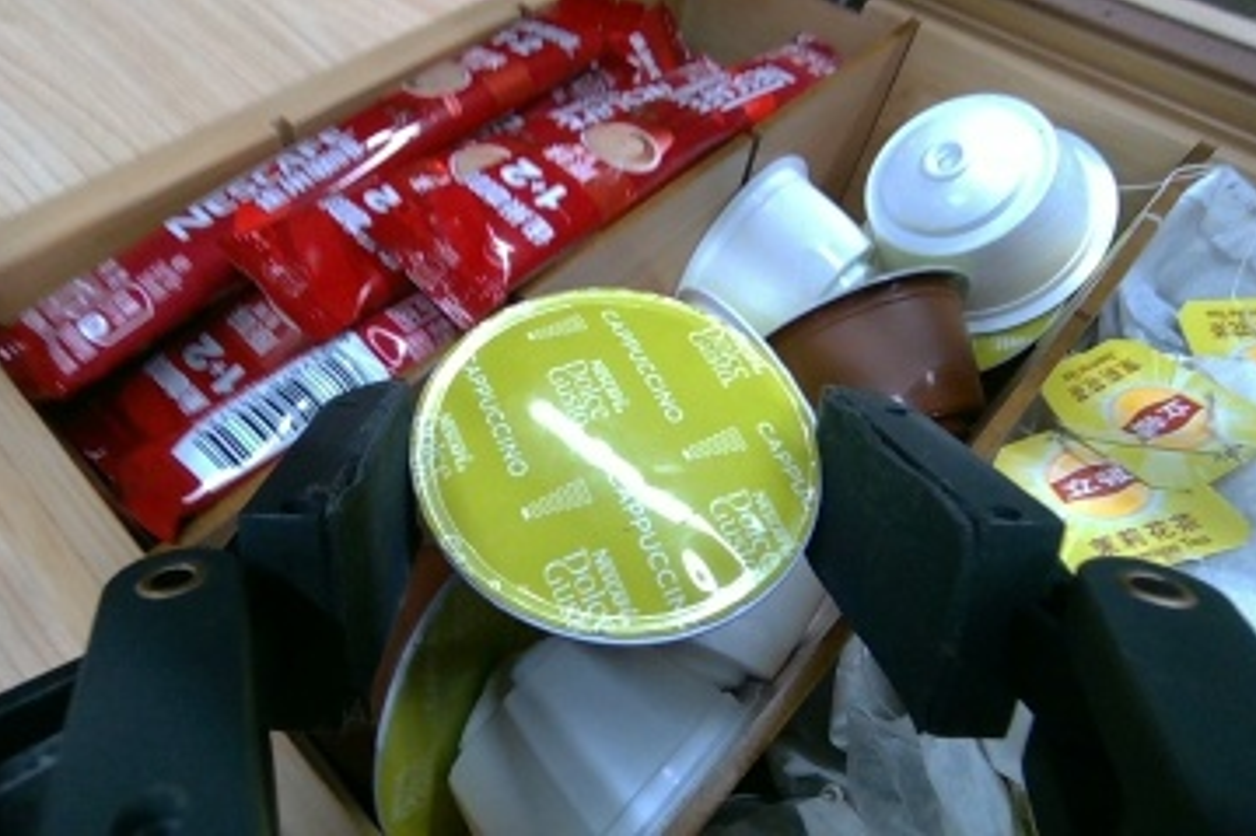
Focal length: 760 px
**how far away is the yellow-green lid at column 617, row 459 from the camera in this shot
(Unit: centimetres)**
roughly 8.6 cm

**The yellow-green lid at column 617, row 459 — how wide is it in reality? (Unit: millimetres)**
roughly 46 mm

